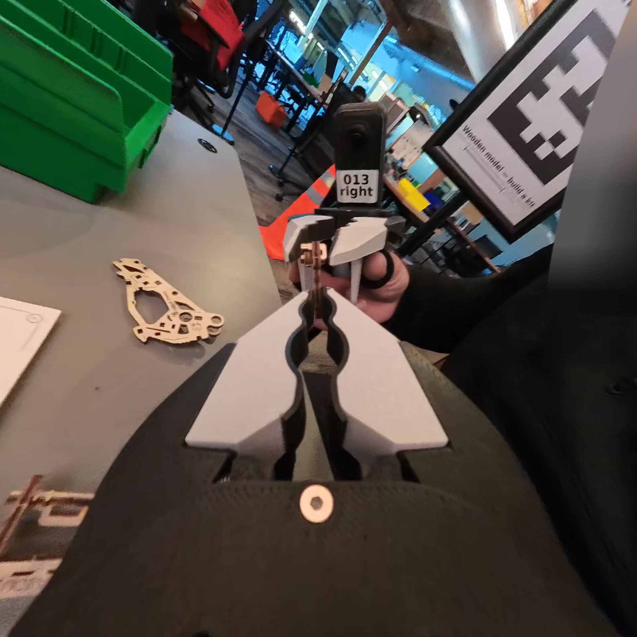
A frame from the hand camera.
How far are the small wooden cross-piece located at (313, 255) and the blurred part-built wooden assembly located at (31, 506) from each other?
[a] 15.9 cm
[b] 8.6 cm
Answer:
[a] 15.9 cm
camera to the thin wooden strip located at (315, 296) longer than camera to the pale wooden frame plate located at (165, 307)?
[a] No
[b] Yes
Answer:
[a] No
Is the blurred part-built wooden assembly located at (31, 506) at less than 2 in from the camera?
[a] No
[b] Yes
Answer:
[a] No
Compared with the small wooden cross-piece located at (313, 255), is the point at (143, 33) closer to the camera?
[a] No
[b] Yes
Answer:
[a] No
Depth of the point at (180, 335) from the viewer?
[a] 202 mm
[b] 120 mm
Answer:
[a] 202 mm
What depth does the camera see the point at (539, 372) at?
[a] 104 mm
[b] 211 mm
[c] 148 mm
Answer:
[b] 211 mm
